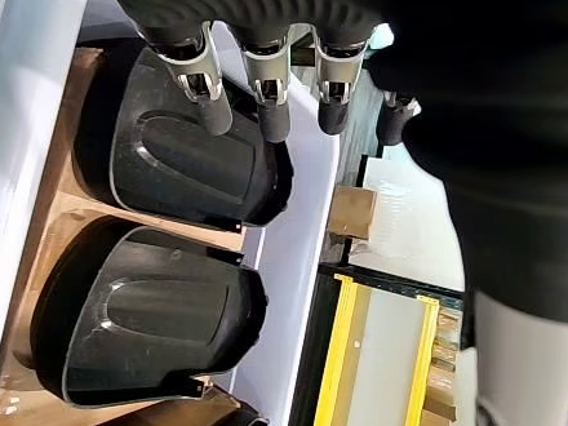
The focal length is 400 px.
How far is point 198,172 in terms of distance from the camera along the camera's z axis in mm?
344

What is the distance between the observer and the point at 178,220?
324 millimetres

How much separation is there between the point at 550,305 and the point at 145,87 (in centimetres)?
27.9

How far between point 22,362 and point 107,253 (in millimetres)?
83

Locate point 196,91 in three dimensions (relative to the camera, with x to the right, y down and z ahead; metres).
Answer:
(-0.031, -0.044, 0.146)

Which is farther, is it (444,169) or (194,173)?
(194,173)

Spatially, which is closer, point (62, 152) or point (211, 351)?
point (62, 152)

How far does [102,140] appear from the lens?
23.7 centimetres

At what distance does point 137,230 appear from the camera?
0.290 m

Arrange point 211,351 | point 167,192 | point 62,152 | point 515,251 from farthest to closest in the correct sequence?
1. point 211,351
2. point 167,192
3. point 62,152
4. point 515,251

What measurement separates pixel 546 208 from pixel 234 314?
39.9 cm

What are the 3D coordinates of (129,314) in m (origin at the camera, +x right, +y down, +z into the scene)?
(-0.114, 0.076, 0.304)

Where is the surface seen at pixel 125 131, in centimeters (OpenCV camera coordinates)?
(-10.6, -5.5, 27.8)

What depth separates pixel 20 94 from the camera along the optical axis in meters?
0.153

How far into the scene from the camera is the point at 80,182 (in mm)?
258

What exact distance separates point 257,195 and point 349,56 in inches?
11.29

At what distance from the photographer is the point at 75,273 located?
25.7 centimetres

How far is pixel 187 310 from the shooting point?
36.2cm

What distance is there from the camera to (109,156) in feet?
0.773

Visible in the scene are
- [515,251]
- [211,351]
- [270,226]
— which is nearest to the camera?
[515,251]

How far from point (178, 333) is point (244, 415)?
137 mm

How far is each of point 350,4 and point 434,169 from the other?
4.1 cm

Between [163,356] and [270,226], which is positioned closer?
[163,356]
